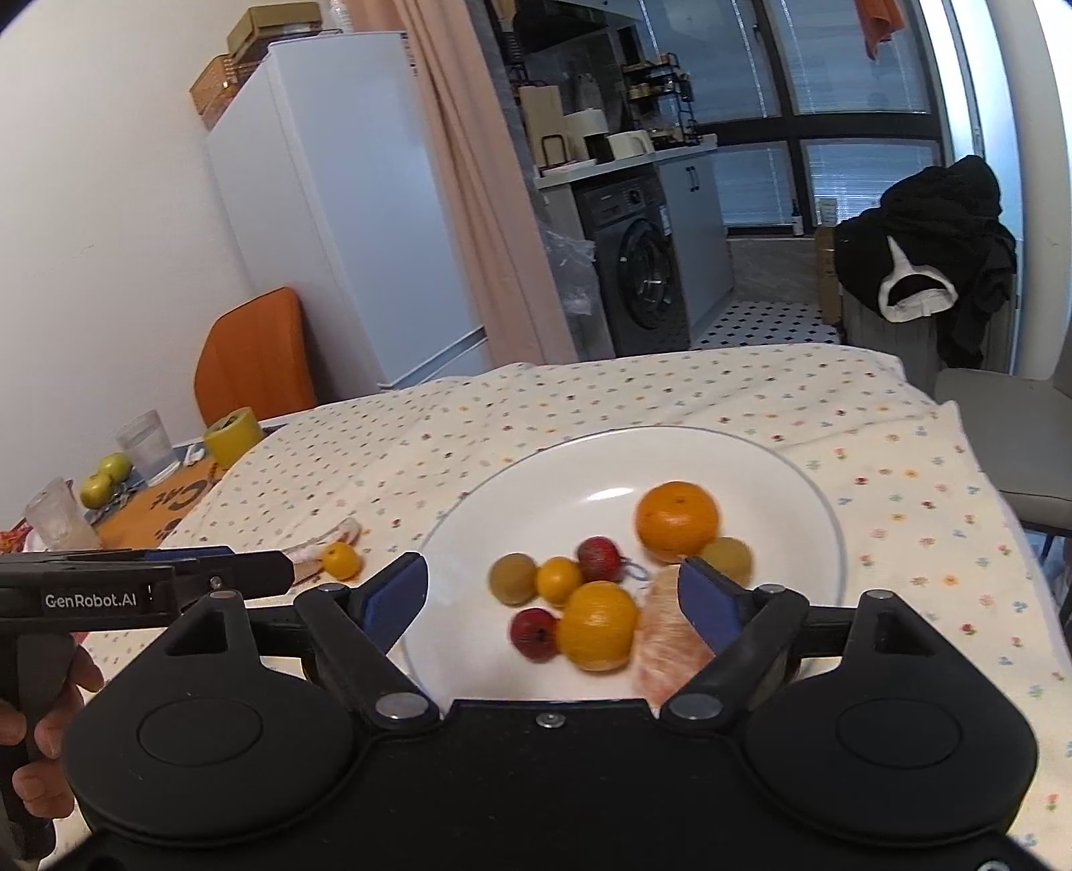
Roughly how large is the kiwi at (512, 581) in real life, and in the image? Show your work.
Actual span ~ 2.7 cm
Endpoints: (512, 553), (512, 606)
Apparent span = 606 - 553 = 53 px
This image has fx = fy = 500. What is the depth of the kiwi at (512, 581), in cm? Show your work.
Distance from the camera = focal length * actual span / apparent span = 500 * 2.7 / 53 = 25.5 cm
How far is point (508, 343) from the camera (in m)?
1.293
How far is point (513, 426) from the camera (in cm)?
42.4
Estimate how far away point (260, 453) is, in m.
0.518
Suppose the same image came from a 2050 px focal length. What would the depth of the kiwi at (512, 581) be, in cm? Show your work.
Distance from the camera = focal length * actual span / apparent span = 2050 * 2.7 / 53 = 104.4 cm
